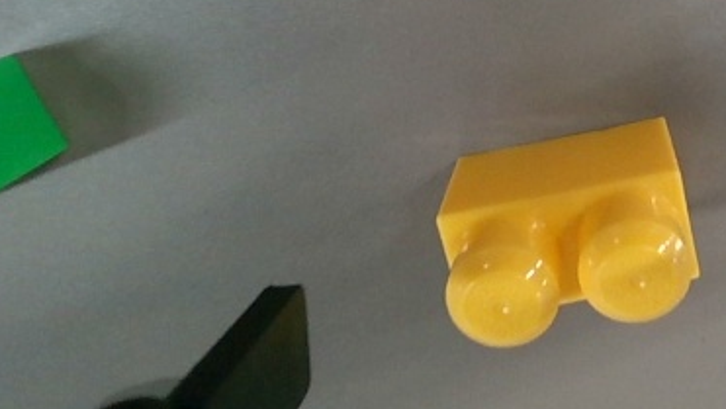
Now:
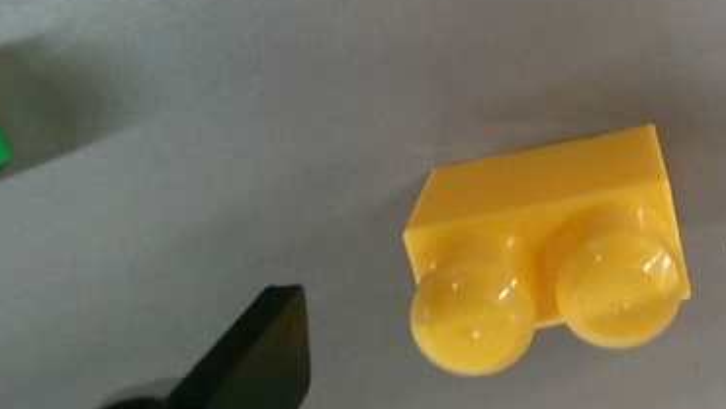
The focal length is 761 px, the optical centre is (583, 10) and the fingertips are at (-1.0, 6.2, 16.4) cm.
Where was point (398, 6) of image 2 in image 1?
[426, 7]
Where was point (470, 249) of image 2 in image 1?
[498, 233]
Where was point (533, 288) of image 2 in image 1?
[556, 268]
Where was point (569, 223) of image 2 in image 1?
[588, 209]
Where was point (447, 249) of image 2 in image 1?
[476, 233]
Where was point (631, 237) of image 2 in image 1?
[645, 222]
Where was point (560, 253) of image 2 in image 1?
[581, 236]
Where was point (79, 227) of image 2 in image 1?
[130, 212]
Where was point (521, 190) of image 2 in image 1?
[543, 179]
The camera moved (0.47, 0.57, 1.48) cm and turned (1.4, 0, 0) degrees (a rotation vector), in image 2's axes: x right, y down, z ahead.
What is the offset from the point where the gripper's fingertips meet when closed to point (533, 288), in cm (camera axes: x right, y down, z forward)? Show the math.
Match in image 1: (556, 268)
Lens distortion: small
With the camera's turn undone = (556, 268) rotated by (-1.4, 0, 0) degrees = (556, 289)
Shift in x = 556 − 533 = 23 px
Pixels from centre = 556 − 583 = -27 px
Depth = (focal length × move right − pixels from centre × move ahead) ÷ shift = (761 × 0.47 − (-27) × 1.48) ÷ 23 = (357.67 − (-39.96)) ÷ 23 = 397.63 ÷ 23 = 17.3 cm
Right of the camera = (x − centre x) × depth ÷ focal length = (533 − 583) × 17.3 ÷ 761 = -1.1 cm
Down from the camera = (y − centre y) × depth ÷ focal length = (288 − 10) × 17.3 ÷ 761 = 6.3 cm
Offset = (right, down, depth) − fingertips = (-1.1, 6.3, 17.3) − (-1.0, 6.2, 16.4) = (-0.1, 0.1, 0.9) cm
Between the fingers? maybe
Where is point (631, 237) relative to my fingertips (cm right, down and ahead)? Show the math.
Match in image 1: (645, 222)
Lens distortion: small, but there's too little parallax to triangulate reliably
Depth ≈ 16.3 cm
Right of the camera = (x − centre x) × depth ÷ focal length = (631 − 583) × 16.3 ÷ 761 = 1.0 cm
Down from the camera = (y − centre y) × depth ÷ focal length = (237 − 10) × 16.3 ÷ 761 = 4.9 cm
Offset = (right, down, depth) − fingertips = (1.0, 4.9, 16.3) − (-1.0, 6.2, 16.4) = (2.0, -1.3, -0.1) cm
Between the fingers? maybe
